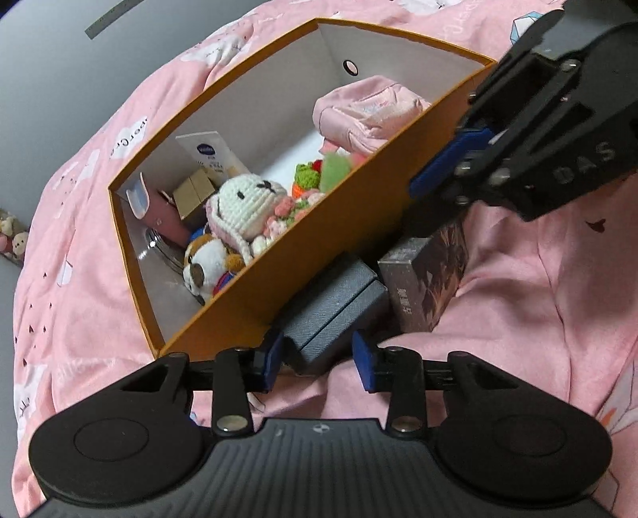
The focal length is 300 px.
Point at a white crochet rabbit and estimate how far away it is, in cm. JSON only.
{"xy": [247, 207], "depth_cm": 20.7}
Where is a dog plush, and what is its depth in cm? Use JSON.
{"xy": [207, 267], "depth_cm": 22.0}
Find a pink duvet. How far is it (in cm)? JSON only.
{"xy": [538, 318], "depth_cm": 13.4}
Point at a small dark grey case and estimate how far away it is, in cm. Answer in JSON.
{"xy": [330, 307], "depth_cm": 16.4}
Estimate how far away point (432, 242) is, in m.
0.174
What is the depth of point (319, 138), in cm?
31.8
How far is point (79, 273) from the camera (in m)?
0.277
